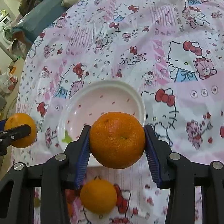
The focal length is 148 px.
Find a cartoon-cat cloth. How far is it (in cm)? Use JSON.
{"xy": [219, 48], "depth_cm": 27.5}
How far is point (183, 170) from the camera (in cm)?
6.0
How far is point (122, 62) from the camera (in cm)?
36.9
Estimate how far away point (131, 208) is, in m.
0.18
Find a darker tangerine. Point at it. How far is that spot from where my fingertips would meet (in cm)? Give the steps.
Where the fingertips would meet: pixel (119, 132), depth ≈ 12.9 cm
Darker tangerine: pixel (117, 138), depth ≈ 9.3 cm
Forward = object depth - fingertip depth = 9.3 - 12.9 = -3.6 cm
Right of the fingertips ≈ -0.1 cm
Down from the fingertips ≈ -0.6 cm
Distance = √(forward² + right² + down²) = √((-3.6)² + (-0.1)² + (-0.6)²) = 3.7 cm
